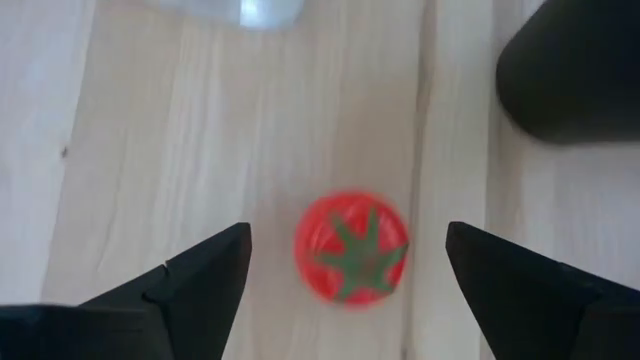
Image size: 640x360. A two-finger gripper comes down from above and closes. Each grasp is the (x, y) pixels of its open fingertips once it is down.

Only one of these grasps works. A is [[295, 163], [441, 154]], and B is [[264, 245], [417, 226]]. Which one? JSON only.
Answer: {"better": "B", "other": "misses"}

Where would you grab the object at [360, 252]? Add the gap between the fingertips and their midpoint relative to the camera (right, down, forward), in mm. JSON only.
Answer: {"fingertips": [[314, 310], [372, 183]], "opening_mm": 70, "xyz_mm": [11, 31, 163]}

